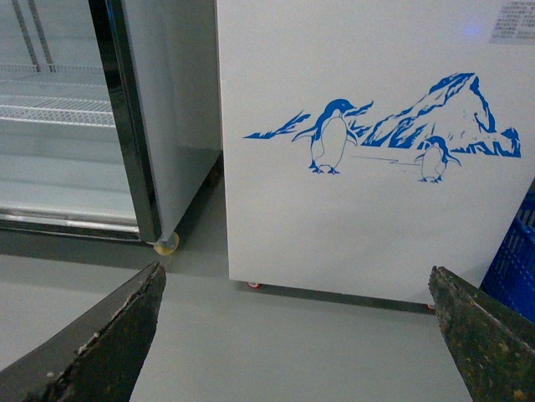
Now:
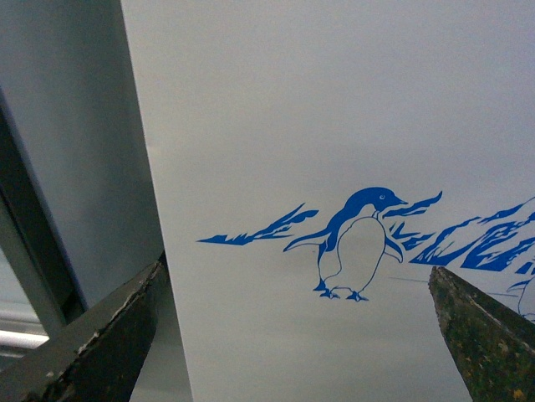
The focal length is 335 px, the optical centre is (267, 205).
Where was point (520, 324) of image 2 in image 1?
on the gripper
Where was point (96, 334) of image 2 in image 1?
on the gripper
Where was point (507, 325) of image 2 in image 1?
on the gripper
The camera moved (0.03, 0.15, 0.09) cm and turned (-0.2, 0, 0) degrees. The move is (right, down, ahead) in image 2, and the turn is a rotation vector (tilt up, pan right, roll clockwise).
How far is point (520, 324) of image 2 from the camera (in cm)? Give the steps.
Match in image 1: it moves with the camera, so can't triangulate
Depth by eye ≈ 7.3 cm
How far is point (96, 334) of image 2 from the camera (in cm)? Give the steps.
Match in image 1: it moves with the camera, so can't triangulate
Depth by eye ≈ 6.8 cm
